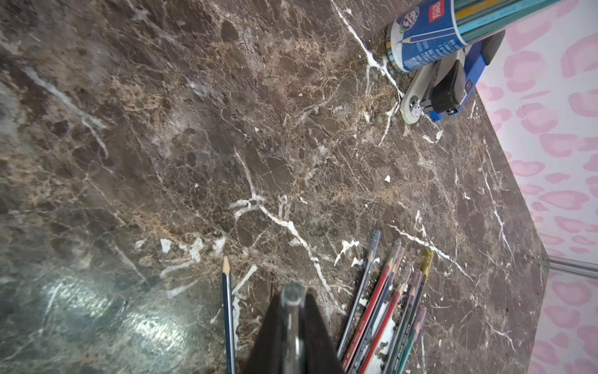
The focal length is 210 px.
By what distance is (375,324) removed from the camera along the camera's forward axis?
0.28 m

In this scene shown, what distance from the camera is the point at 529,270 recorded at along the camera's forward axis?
554 millimetres

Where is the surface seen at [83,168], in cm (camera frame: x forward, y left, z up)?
(13.9, 13.8, 1.1)

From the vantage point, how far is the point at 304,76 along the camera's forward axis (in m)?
0.22

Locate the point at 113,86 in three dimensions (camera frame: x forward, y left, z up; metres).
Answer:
(0.146, 0.125, 0.065)

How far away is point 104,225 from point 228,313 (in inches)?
4.51

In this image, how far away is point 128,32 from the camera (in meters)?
0.15

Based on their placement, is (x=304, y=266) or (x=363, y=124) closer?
(x=304, y=266)

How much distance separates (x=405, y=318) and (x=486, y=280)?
0.28 m

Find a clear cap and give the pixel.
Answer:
[291, 292]

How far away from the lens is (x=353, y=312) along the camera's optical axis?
0.803ft

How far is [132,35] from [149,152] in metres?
0.08

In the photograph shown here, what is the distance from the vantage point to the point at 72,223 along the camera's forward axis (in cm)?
13.6

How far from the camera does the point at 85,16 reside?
13.9 cm

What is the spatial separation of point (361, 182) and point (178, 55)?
219mm

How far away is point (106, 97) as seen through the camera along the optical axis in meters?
0.14

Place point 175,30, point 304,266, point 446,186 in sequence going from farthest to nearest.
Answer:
point 446,186 > point 304,266 > point 175,30

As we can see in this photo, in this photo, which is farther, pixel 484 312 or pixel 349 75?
pixel 484 312
